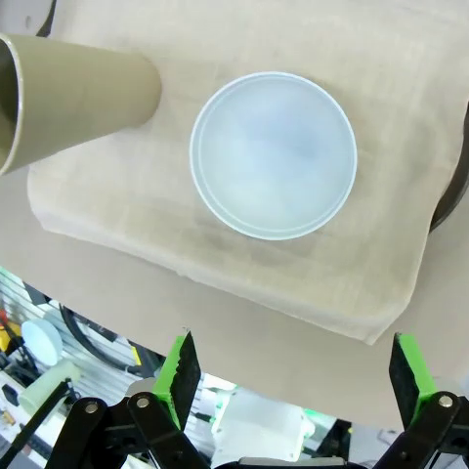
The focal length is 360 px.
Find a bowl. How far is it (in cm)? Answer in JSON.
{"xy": [273, 153], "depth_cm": 27.0}
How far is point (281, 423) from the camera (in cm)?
52.8
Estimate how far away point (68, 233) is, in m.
0.36
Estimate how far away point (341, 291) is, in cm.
29.8
